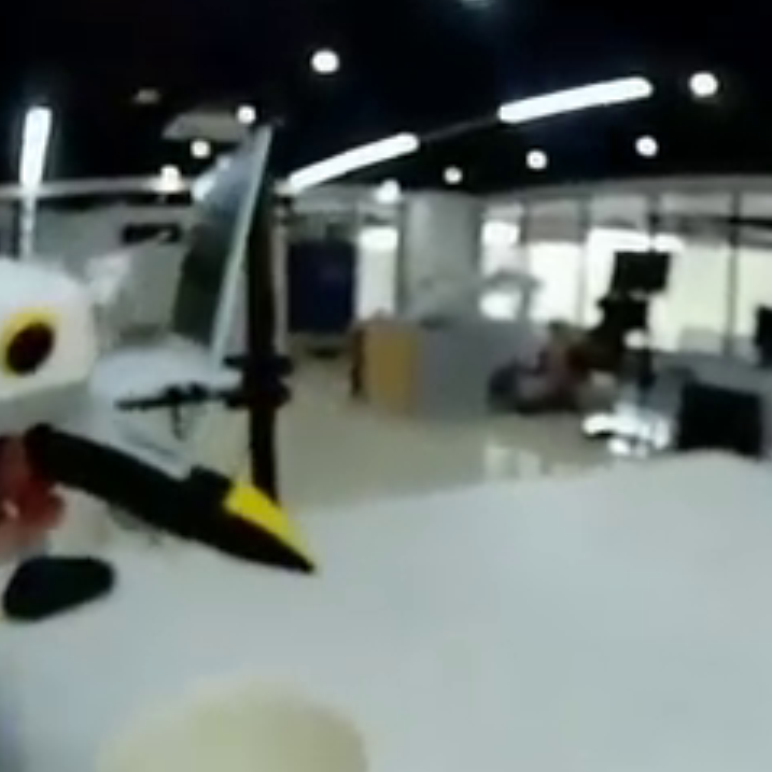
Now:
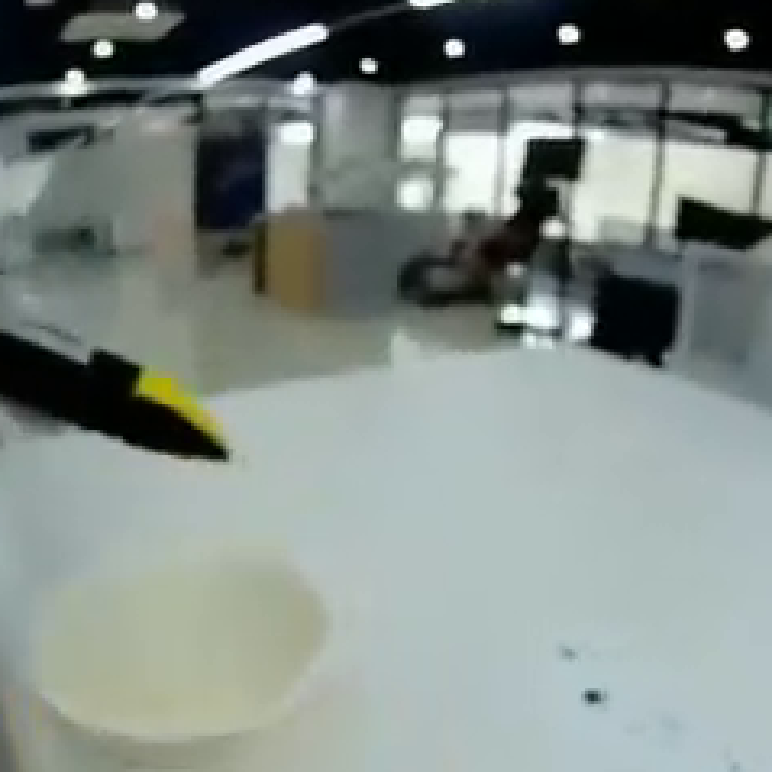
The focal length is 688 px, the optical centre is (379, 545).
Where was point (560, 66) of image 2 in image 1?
[635, 175]
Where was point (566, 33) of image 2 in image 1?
[645, 146]
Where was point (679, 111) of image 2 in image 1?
[750, 218]
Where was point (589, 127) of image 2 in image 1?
[665, 236]
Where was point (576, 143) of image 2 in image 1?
[663, 257]
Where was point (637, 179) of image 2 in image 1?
[713, 286]
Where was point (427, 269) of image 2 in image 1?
[517, 378]
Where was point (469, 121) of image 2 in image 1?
[547, 228]
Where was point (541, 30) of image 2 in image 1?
[619, 142]
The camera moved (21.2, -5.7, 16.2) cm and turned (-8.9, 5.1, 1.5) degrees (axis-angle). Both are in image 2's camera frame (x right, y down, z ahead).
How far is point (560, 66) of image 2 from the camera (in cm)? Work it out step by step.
Match in image 1: (635, 175)
Lens distortion: too large to triangulate
Estimated depth ≈ 457.6 cm
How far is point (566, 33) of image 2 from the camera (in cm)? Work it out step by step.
Match in image 1: (645, 146)
Lens distortion: too large to triangulate
Estimated depth ≈ 442.7 cm
